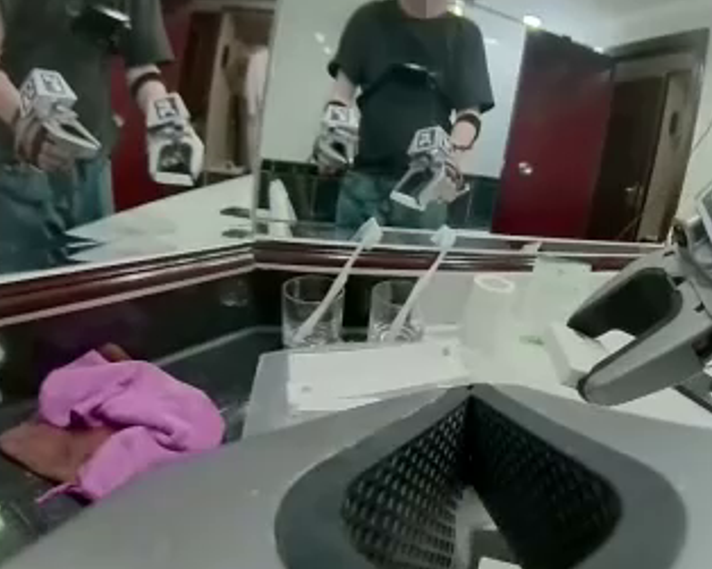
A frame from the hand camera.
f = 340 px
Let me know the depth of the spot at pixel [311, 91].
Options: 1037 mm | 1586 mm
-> 1586 mm
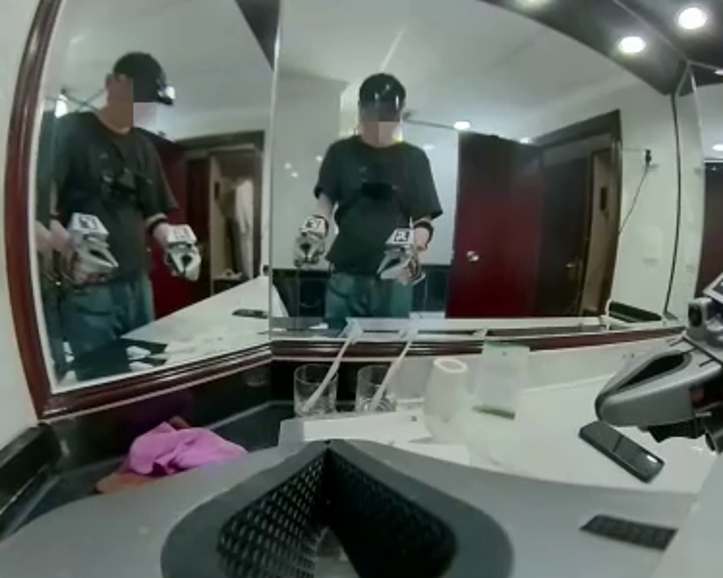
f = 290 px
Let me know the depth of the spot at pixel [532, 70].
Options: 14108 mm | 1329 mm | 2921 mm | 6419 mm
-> 1329 mm
